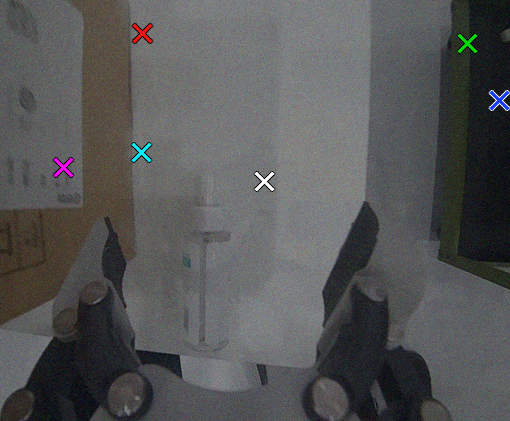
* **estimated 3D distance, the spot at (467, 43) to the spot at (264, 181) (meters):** 0.778
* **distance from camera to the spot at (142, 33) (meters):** 0.243
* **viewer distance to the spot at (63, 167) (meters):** 0.156
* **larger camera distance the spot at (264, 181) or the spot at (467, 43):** spot at (467, 43)
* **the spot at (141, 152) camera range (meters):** 0.242
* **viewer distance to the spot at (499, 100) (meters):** 0.666
